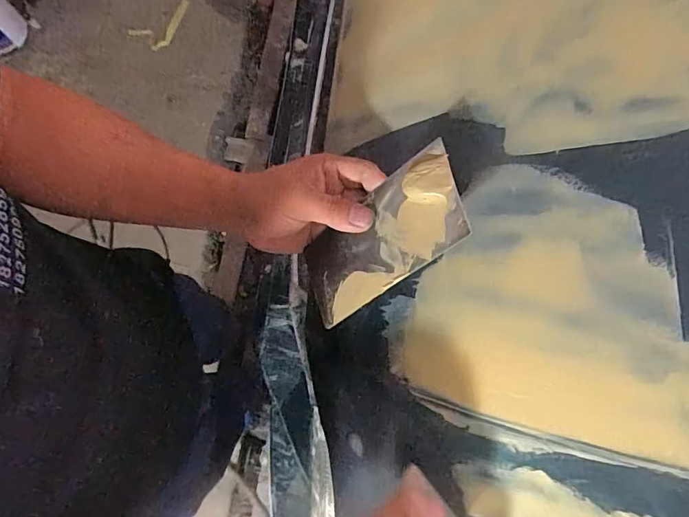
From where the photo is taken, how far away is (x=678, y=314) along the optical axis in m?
0.279

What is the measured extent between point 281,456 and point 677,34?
24.14 inches

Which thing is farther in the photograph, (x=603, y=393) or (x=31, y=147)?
(x=31, y=147)

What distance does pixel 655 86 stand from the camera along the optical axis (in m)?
0.306

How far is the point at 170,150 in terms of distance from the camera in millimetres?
365

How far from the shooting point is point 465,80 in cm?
34.8

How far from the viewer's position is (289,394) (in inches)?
24.46

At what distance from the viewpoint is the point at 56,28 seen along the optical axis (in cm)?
145.0

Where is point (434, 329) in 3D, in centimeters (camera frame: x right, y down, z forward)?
(6.3, 4.9, 32.0)

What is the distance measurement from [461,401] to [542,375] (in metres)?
0.053

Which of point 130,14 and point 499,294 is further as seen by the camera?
point 130,14

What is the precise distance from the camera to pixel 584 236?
0.979 feet

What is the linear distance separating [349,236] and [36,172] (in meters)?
0.250

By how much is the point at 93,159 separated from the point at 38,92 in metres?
0.057

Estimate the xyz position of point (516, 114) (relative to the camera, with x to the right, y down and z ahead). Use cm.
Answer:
(12.2, -10.3, 33.0)

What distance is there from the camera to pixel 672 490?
0.877 ft

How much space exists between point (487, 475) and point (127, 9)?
5.514ft

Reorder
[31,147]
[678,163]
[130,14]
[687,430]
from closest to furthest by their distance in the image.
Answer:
[687,430] → [678,163] → [31,147] → [130,14]

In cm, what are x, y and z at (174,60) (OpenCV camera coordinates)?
(-55.5, -64.7, 151.0)

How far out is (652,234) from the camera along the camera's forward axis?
0.950 feet

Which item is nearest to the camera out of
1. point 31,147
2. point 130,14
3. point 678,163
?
point 678,163

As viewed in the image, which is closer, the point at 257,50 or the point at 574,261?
the point at 574,261

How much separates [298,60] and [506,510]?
73.0cm
